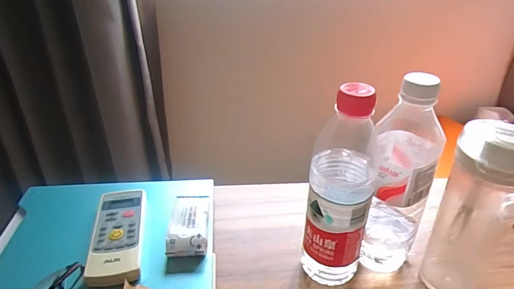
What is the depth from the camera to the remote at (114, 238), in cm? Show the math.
Opposite edges: (119, 190), (111, 286)
Physical span parallel to the image plane ≈ 11.2 cm
Span in pixels = √((119 - 111)² + (286 - 190)²) = 96 px
Focal length ≈ 370 px
Distance = focal length × physical span / span in pixels = 370 × 11.2 / 96 = 43.2 cm
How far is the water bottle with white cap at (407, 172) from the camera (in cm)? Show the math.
Opposite edges: (417, 72), (393, 272)
Physical span parallel to the image plane ≈ 21.1 cm
Span in pixels = √((417 - 393)² + (272 - 72)²) = 201 px
Distance = focal length × physical span / span in pixels = 370 × 21.1 / 201 = 38.8 cm
